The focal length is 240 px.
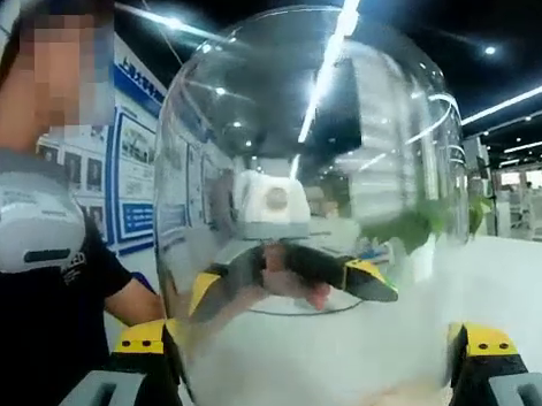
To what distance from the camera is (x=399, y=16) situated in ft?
5.64

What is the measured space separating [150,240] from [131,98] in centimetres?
139.2

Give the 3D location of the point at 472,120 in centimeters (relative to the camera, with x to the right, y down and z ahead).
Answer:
(360.6, -159.5, 314.3)

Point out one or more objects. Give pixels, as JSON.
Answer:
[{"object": "dark shirt", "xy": [18, 304]}, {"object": "cover", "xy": [306, 166]}]

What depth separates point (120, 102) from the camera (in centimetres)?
173.5

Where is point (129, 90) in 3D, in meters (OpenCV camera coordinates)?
(-1.395, -1.044, 1.851)

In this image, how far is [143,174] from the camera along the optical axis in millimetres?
2201

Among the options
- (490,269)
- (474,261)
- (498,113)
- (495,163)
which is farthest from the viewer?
(495,163)

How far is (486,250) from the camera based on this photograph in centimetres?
64.7

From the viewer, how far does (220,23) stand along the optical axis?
209.6 cm

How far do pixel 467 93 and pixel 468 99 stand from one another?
0.569ft

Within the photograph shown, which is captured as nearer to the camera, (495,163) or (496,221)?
(496,221)

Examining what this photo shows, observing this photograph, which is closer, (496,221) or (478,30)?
(478,30)

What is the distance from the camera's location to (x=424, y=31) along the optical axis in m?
1.80

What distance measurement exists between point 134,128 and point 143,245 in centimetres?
110.6

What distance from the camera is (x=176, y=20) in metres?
1.74

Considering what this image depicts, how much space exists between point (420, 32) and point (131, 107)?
3.12 m

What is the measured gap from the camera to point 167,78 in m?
2.63
